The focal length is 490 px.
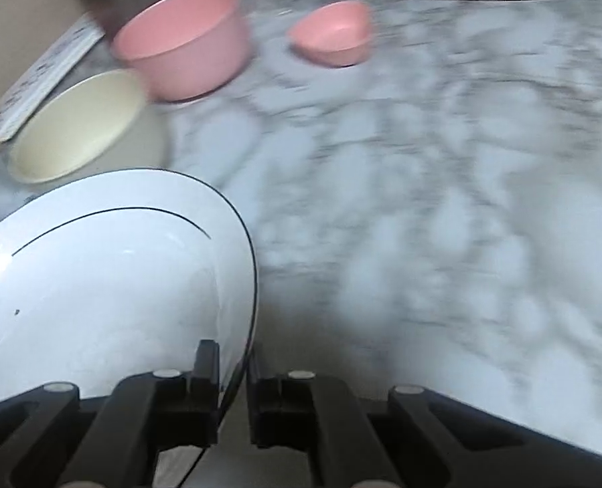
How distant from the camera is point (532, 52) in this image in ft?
1.05

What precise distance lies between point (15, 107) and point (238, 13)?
0.652 feet

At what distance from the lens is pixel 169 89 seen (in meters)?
0.37

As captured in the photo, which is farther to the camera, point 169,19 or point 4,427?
point 169,19

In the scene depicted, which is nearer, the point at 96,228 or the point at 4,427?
the point at 4,427

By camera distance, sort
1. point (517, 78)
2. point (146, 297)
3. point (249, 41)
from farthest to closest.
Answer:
1. point (249, 41)
2. point (517, 78)
3. point (146, 297)

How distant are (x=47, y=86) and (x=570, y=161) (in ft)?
1.30

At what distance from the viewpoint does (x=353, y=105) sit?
332 millimetres

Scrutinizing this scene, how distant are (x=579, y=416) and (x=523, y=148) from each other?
0.16 metres

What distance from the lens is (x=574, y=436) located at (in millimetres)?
176

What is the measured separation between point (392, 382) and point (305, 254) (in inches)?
3.42

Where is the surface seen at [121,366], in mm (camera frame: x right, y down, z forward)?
(-70, 49, 186)

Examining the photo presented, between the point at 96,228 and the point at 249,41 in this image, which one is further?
the point at 249,41

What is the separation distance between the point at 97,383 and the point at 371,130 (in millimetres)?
223

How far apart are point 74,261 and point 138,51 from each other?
10.22 inches

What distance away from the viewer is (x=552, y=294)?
21.7 cm

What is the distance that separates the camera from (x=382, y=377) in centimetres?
21.7

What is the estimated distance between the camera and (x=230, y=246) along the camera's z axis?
0.585 feet

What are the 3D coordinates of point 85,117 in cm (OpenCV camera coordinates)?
(-16.7, -10.0, 35.6)

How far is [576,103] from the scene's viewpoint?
283 millimetres

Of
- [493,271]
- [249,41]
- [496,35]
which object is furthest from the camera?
[249,41]

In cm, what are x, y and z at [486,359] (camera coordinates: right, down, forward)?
(8.4, 5.1, 20.8)

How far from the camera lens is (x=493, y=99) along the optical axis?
0.30m
